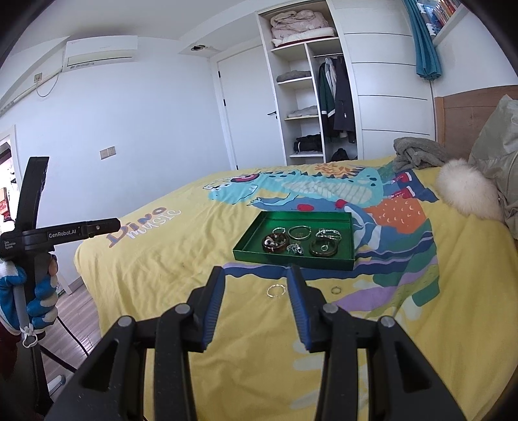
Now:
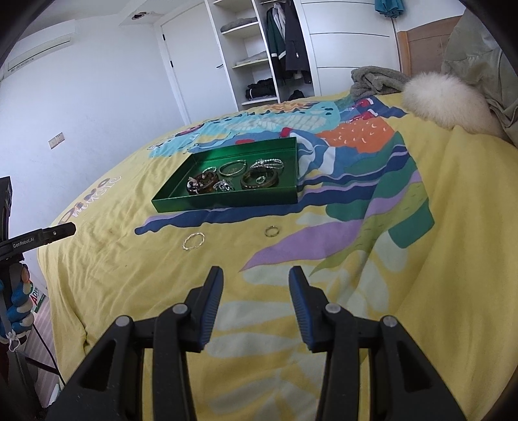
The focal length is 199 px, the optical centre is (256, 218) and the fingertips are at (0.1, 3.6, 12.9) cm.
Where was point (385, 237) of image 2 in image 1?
[409, 299]
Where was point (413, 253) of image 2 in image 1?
[424, 310]
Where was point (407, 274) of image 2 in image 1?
[419, 322]
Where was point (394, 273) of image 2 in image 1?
[412, 321]
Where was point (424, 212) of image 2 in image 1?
[435, 285]
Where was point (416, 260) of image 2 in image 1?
[425, 314]
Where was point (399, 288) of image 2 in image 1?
[414, 330]
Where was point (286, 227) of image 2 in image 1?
[346, 288]
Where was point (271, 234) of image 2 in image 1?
[335, 292]
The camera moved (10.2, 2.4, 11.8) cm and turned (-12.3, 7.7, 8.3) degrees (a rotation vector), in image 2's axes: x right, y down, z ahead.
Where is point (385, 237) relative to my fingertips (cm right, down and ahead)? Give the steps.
Match in image 1: (409, 299)
Lens distortion: too large to triangulate
Estimated depth ≈ 18.2 cm
Right of the camera ≈ 14.0 cm
Down from the camera ≈ 2.1 cm
From the fingertips = (right, down, depth) - fingertips = (14.0, 2.1, 18.2) - (0.1, 3.6, 12.9) = (13.9, -1.5, 5.3) cm
Between the fingers? no
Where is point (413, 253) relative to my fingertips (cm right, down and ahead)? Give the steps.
Match in image 1: (424, 310)
Lens distortion: too large to triangulate
Estimated depth ≈ 14.5 cm
Right of the camera ≈ 15.2 cm
Down from the camera ≈ 3.4 cm
From the fingertips = (right, down, depth) - fingertips = (15.2, 3.4, 14.5) - (0.1, 3.6, 12.9) = (15.1, -0.2, 1.6) cm
Between the fingers? no
